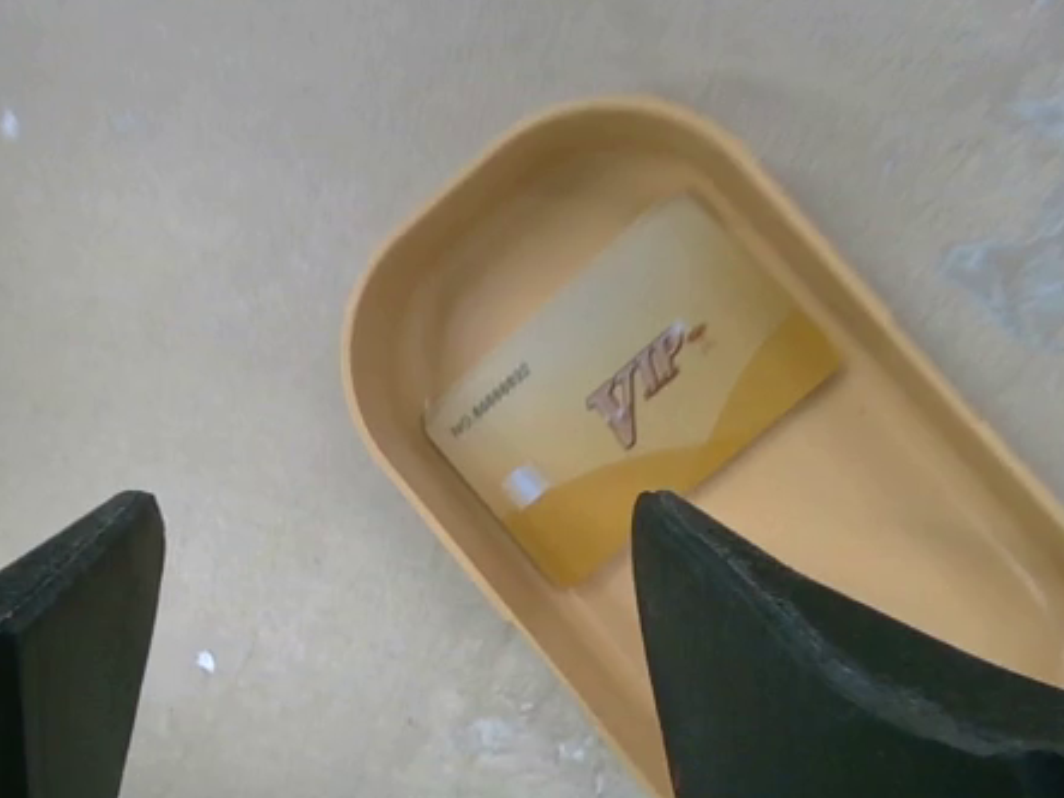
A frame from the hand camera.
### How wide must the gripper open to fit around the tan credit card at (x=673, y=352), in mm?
About 55 millimetres, judging by the image.

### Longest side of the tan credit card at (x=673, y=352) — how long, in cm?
Somewhere around 8.5 centimetres.

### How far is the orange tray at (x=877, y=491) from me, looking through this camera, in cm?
I'd say 24.3 centimetres.

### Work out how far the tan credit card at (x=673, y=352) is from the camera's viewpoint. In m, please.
Its depth is about 0.247 metres.

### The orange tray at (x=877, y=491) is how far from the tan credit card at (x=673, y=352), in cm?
About 5.7 centimetres.

